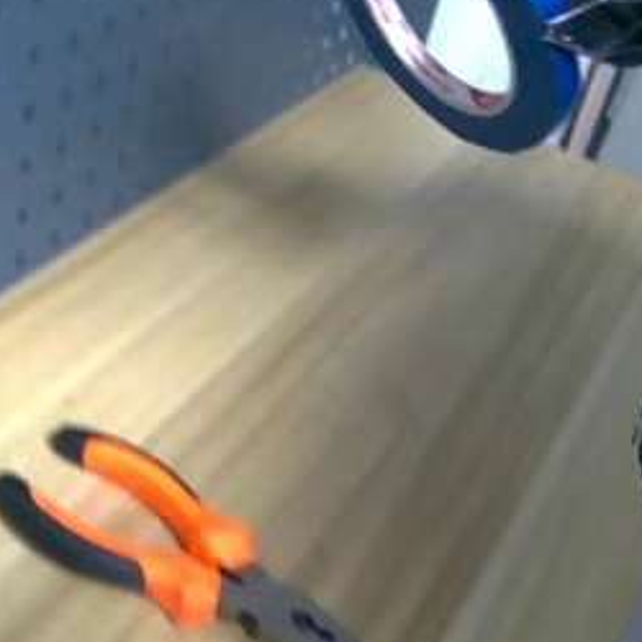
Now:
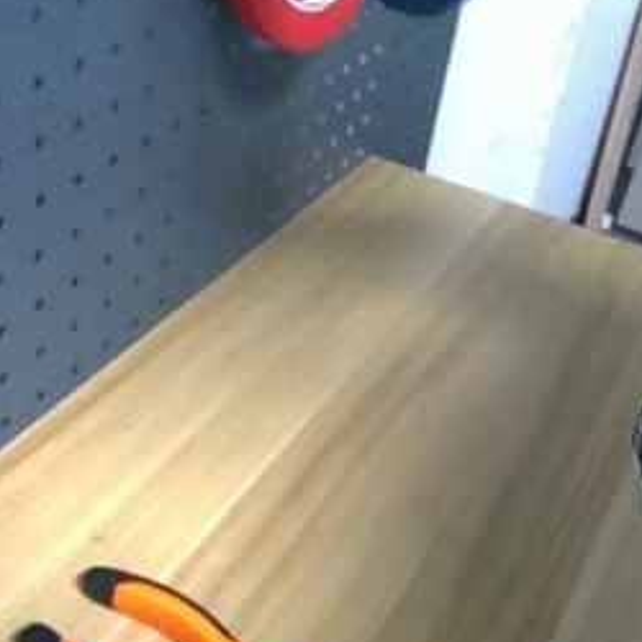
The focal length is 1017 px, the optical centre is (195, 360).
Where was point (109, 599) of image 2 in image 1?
[79, 457]
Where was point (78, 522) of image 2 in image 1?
[51, 384]
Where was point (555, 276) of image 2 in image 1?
[533, 194]
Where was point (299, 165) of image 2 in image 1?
[289, 63]
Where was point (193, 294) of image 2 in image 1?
[176, 180]
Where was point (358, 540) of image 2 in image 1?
[325, 422]
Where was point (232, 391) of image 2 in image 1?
[209, 275]
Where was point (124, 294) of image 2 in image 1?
[109, 169]
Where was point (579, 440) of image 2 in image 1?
[545, 347]
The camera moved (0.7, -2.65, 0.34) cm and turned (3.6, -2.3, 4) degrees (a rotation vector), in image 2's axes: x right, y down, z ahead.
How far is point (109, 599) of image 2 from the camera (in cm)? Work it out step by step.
Match in image 1: (79, 457)
Lens distortion: small
Corrected for the turn = (79, 457) rotated by (-3.6, 2.3, -4) degrees = (129, 528)
Disparity in y = 528 - 599 = -71 px
Pixels from centre = 528 - 360 = 168 px
Depth = (focal length · move down - pixels from centre · move ahead) / disparity = (1017 · (-2.65) - 168 · 0.34) / (-71) = (-2695.05 - 57.12) / (-71) = -2752.17 / (-71) = 38.8 cm
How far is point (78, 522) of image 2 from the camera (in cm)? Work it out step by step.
Match in image 1: (51, 384)
Lens distortion: small
Corrected for the turn = (51, 384) rotated by (-3.6, 2.3, -4) degrees = (96, 456)
Disparity in y = 456 - 522 = -66 px
Pixels from centre = 456 - 360 = 96 px
Depth = (focal length · move down - pixels from centre · move ahead) / disparity = (1017 · (-2.65) - 96 · 0.34) / (-66) = (-2695.05 - 32.64) / (-66) = -2727.69 / (-66) = 41.3 cm
